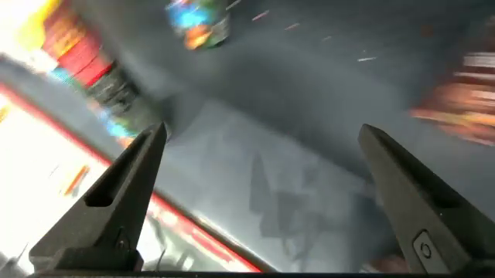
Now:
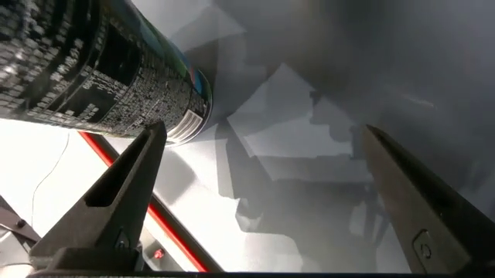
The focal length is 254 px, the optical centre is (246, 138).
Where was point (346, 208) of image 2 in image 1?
[254, 165]
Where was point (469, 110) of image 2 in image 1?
[305, 105]
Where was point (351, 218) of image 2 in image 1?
[257, 170]
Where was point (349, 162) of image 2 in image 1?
[251, 142]
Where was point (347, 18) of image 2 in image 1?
[237, 74]
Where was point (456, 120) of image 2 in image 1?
[300, 110]
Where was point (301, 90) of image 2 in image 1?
[219, 112]
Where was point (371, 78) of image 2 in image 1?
[255, 99]
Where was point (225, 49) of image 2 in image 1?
[174, 99]
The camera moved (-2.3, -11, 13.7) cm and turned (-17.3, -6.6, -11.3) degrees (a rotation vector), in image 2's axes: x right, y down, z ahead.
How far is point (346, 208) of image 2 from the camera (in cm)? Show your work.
Same point in image 1: (254, 165)
Lens distortion: small
With the camera's turn undone = (254, 165) rotated by (17.3, 6.6, 11.3) degrees = (286, 92)
Disparity in y = 92 - 208 = -116 px
Pixels from centre = 92 - 138 = -46 px
Depth = (focal length * move down - pixels from centre * move ahead) / disparity = (254 * (-11) - (-46) * 13.7) / (-116) = (-2794 - (-630.2)) / (-116) = -2163.8 / (-116) = 18.7 cm
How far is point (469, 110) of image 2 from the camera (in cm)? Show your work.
Same point in image 1: (305, 105)
Lens distortion: small
With the camera's turn undone = (305, 105) rotated by (17.3, 6.6, 11.3) degrees = (358, 36)
Disparity in x = 358 - 469 = -111 px
Pixels from centre = 358 - 246 = 112 px
Depth = (focal length * move right - pixels from centre * move ahead) / disparity = (254 * (-2.3) - 112 * 13.7) / (-111) = (-584.2 - 1534.4) / (-111) = -2118.6 / (-111) = 19.1 cm
